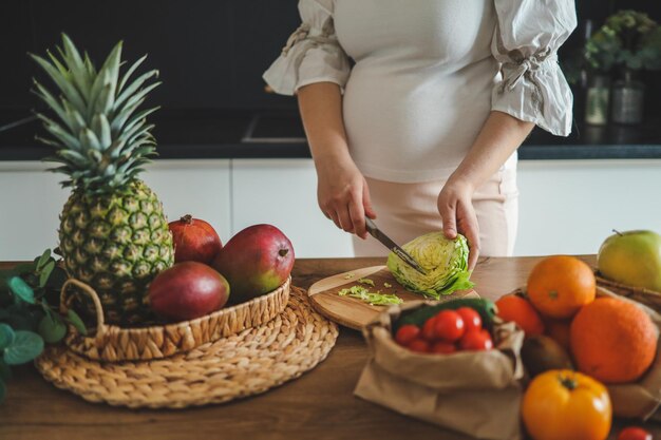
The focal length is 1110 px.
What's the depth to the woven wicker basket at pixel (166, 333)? around 1.30m
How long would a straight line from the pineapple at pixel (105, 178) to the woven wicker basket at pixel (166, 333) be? around 0.20m
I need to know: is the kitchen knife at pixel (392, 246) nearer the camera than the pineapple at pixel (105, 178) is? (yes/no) no
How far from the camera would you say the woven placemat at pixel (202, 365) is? around 1.29m
